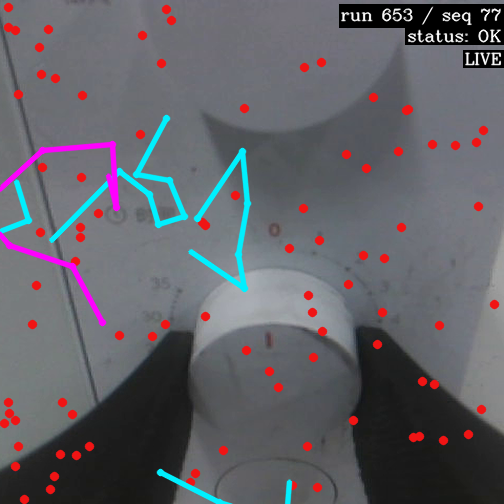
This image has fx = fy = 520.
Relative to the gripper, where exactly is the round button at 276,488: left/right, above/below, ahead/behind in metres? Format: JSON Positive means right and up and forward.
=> {"right_m": 0.002, "up_m": -0.052, "forward_m": 0.015}
